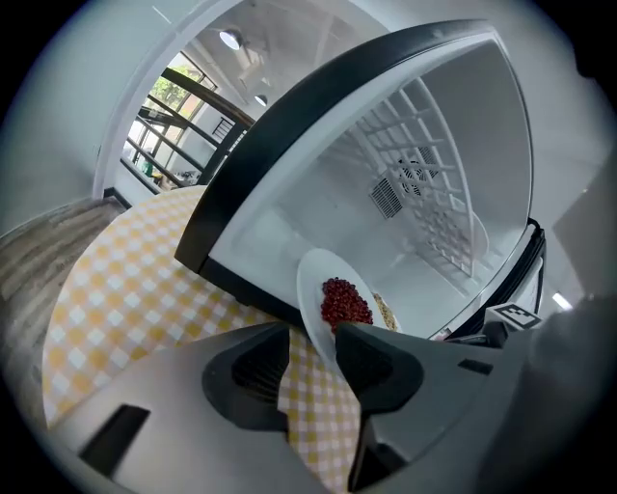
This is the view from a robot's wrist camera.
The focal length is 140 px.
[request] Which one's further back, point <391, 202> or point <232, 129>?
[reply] Point <232, 129>.
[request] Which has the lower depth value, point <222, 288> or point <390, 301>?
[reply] Point <222, 288>.
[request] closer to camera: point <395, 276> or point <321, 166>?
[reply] Point <321, 166>.
